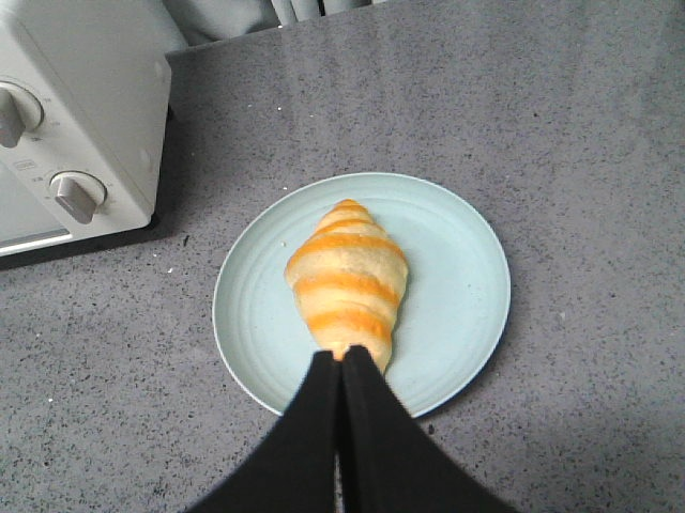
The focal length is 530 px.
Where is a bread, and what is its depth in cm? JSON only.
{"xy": [346, 277], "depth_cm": 33.3}
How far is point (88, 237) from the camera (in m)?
0.417
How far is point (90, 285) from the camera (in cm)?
42.6
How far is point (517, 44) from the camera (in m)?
0.519
